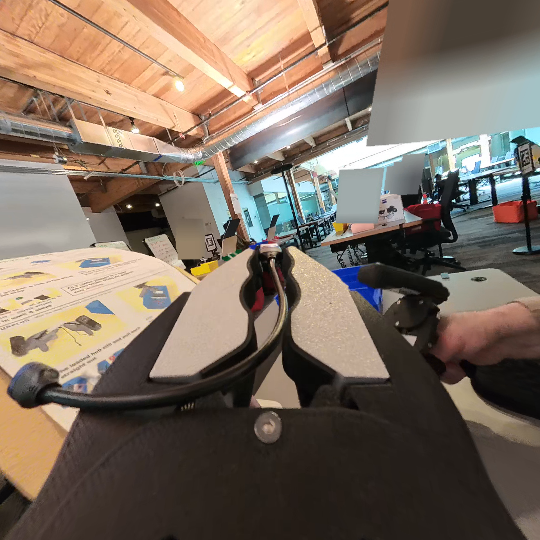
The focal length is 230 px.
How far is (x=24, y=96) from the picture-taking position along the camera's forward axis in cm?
284.4

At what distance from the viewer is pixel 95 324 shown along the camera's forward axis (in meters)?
0.303

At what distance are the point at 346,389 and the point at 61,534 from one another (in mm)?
60

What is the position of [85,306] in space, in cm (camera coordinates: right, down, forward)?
(-25.8, 5.2, 31.6)

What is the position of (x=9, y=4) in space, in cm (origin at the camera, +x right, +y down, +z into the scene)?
(-221.1, -225.6, 192.4)

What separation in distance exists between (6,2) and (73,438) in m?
3.658

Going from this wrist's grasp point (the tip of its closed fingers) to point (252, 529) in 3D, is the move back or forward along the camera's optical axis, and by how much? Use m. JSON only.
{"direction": "back", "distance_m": 0.106}

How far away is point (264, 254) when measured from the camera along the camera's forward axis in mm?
134

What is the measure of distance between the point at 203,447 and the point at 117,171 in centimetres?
584.3

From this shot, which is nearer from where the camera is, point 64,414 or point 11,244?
point 64,414

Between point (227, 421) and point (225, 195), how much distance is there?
16.900 feet

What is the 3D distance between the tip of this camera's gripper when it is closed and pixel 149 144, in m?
4.343

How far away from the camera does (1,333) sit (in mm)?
247

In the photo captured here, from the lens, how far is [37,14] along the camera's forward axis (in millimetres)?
2052

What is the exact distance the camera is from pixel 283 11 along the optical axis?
9.040 feet

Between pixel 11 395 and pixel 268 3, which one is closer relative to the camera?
pixel 11 395

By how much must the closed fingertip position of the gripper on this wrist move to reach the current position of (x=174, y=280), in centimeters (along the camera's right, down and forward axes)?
(-19.1, 3.2, 30.9)

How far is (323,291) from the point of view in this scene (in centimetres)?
9.3

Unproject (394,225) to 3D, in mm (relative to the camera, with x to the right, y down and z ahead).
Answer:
(935, -330, 1698)

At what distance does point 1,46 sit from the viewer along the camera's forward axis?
2046 mm

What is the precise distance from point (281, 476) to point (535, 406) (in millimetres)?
429

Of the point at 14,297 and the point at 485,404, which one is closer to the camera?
the point at 14,297

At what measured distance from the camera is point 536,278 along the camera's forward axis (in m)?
1.895

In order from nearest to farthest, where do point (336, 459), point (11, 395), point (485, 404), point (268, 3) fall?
1. point (336, 459)
2. point (11, 395)
3. point (485, 404)
4. point (268, 3)

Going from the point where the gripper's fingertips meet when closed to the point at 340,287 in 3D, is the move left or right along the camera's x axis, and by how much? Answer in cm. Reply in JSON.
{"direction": "right", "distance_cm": 2.9}

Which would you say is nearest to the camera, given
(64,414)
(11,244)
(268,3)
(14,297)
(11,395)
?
(11,395)
